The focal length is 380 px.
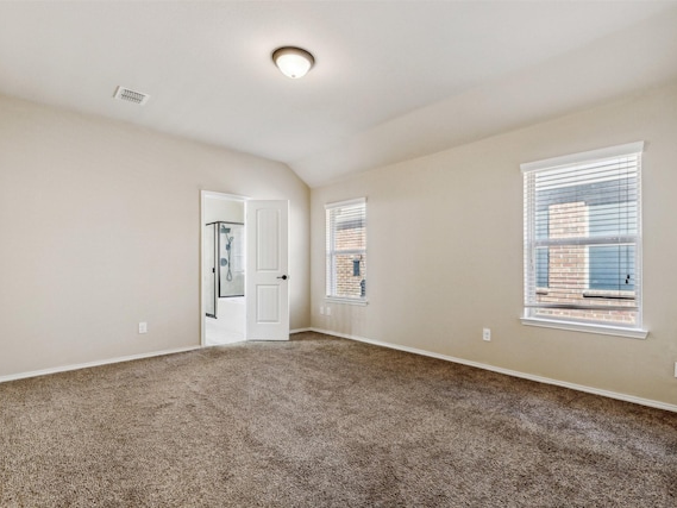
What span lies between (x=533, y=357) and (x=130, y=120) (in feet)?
16.1

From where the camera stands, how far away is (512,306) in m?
3.68

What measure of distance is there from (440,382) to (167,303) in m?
3.28

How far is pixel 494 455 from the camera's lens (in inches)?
84.6

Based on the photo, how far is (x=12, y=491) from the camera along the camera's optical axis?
1.87 metres

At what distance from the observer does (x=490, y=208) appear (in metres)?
3.86

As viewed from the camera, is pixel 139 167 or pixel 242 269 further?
pixel 242 269

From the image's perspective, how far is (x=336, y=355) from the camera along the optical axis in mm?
4483

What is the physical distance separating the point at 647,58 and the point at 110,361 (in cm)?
555

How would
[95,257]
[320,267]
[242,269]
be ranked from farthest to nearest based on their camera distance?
[242,269] → [320,267] → [95,257]

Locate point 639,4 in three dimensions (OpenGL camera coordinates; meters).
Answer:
(1.82, 1.51, -2.22)

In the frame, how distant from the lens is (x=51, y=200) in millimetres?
3852

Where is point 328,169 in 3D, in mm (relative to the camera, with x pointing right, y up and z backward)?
(-137, 1245, -5533)

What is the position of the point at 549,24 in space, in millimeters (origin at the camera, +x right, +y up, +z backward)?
(1377, 1501, -2414)

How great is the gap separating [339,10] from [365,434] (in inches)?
106

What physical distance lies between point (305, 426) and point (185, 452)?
751 millimetres

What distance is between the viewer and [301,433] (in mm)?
2449

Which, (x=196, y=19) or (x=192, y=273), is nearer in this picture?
(x=196, y=19)

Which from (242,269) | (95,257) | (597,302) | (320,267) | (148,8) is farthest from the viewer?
(242,269)

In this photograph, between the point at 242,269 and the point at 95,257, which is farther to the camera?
the point at 242,269

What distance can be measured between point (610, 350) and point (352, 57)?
10.3 ft

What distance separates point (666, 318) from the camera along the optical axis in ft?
9.10

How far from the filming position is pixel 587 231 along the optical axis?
321 centimetres
